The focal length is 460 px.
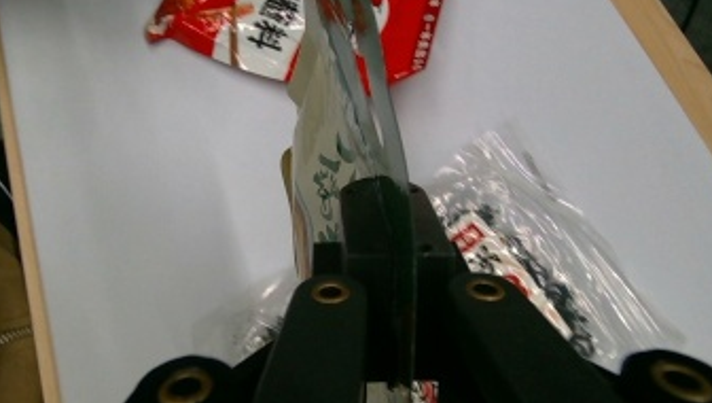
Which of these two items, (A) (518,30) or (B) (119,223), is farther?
(A) (518,30)

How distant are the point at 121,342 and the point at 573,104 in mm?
377

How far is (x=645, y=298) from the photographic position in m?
0.340

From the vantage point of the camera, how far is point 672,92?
0.416 m

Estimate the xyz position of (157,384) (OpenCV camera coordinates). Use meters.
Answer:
(-0.024, 0.022, 0.055)

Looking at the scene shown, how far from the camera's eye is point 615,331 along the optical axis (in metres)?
0.329

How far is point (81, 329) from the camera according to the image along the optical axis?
27.6cm

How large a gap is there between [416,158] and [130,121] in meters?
0.209

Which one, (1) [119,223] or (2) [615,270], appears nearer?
(1) [119,223]

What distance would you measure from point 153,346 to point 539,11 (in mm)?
408

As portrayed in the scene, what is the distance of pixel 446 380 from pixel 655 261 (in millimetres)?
344

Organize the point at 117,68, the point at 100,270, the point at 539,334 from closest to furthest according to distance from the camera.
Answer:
1. the point at 539,334
2. the point at 100,270
3. the point at 117,68

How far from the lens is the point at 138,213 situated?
0.989ft

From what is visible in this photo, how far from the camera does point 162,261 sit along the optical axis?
295 mm

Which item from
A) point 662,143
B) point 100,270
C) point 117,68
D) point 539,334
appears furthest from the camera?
point 662,143

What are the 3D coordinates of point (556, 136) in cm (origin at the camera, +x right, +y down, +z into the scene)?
(15.9, -5.2, 37.1)

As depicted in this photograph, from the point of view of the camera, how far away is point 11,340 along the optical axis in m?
0.294

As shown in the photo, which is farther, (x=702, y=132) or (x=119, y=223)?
(x=702, y=132)

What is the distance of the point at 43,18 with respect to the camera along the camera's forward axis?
334mm

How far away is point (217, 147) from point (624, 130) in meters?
0.325

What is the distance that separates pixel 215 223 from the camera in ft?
1.008

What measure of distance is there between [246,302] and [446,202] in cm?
15.0

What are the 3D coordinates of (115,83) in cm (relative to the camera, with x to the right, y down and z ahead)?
(-17.6, -8.6, 32.7)
